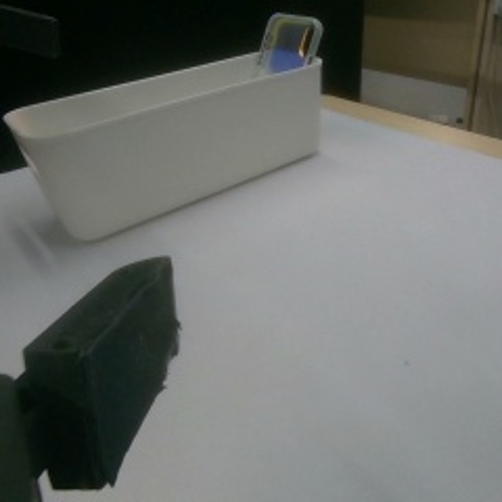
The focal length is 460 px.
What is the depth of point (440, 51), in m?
1.750
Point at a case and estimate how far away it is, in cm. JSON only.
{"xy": [289, 40], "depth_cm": 47.6}
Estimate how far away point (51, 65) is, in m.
0.759
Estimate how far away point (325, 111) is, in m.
0.616
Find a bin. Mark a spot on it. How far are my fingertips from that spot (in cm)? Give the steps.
Where the fingertips would meet: pixel (344, 277), depth ≈ 11.2 cm
Bin: pixel (180, 134), depth ≈ 37.7 cm
Ahead = object depth - fingertip depth = 37.7 - 11.2 = 26.5 cm
Right of the fingertips ≈ -11.5 cm
Down from the fingertips ≈ -10.3 cm
Straight-line distance = √(ahead² + right² + down²) = √(26.5² + (-11.5)² + (-10.3)²) = 30.7 cm
